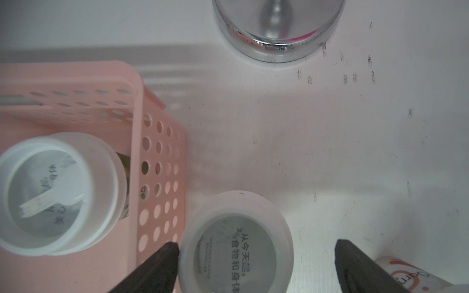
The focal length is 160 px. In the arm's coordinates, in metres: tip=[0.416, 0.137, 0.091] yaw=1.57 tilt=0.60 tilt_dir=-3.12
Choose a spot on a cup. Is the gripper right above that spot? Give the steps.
Cup: pixel (236, 243)
Spot straight below the gripper: (253, 246)
Gap right in the picture ≈ -0.010 m
Gap up in the picture ≈ 0.001 m
Picture right, in the arm's axes = (cos(yaw), sin(yaw)) = (cos(1.57), sin(1.57)) = (0.001, 1.000)
Picture up, in the arm's axes = (-sin(yaw), cos(yaw)) = (-1.000, 0.001)
Move = gap right * picture right + gap up * picture up = -0.010 * (0.001, 1.000) + 0.001 * (-1.000, 0.001) = (-0.001, -0.010) m
Goal = tip + move = (0.416, 0.137) + (-0.001, -0.010) = (0.415, 0.127) m
Length of the move = sqrt((-0.001)^2 + (-0.010)^2) = 0.010 m
Lined up (within 0.02 m)? 0.010 < 0.02, so yes
